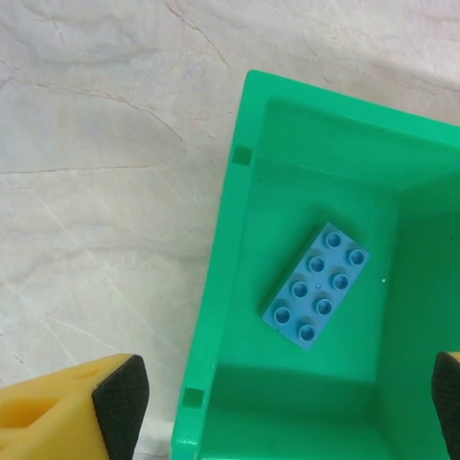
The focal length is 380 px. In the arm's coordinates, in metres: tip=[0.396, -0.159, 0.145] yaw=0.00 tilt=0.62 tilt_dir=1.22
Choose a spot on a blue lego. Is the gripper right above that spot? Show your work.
Blue lego: pixel (317, 286)
Going straight down, the gripper lands at: (237, 321)
Gap right in the picture: about 0.040 m
Gap up in the picture: about 0.019 m
Picture right, in the arm's axes = (cos(yaw), sin(yaw)) = (cos(0.00), sin(0.00)) = (1.000, 0.000)
Picture up, in the arm's axes = (-sin(yaw), cos(yaw)) = (0.000, 1.000)
Move = gap right * picture right + gap up * picture up = 0.040 * (1.000, 0.000) + 0.019 * (0.000, 1.000) = (0.040, 0.019) m
Target = tip + move = (0.396, -0.159) + (0.040, 0.019) = (0.436, -0.140) m
Distance to move = sqrt(0.040^2 + 0.019^2) = 0.044 m
Lined up (within 0.02 m)? 0.044 >= 0.02, so no
